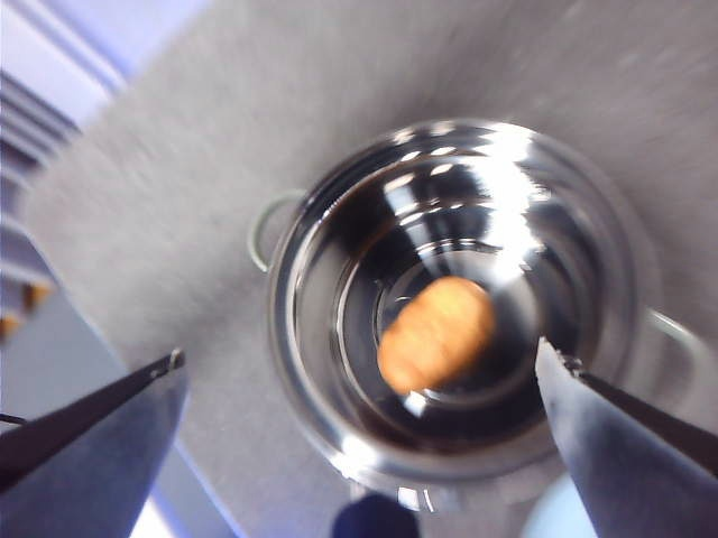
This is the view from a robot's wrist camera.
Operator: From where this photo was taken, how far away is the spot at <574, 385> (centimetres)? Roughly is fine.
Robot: 11 centimetres
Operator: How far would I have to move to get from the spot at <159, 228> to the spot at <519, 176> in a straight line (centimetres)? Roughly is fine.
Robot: 41 centimetres
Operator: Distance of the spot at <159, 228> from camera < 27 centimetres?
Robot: No
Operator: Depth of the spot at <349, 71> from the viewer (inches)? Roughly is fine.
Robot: 22 inches
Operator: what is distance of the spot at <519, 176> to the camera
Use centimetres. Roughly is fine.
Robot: 34 centimetres
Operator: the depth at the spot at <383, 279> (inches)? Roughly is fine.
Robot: 17 inches
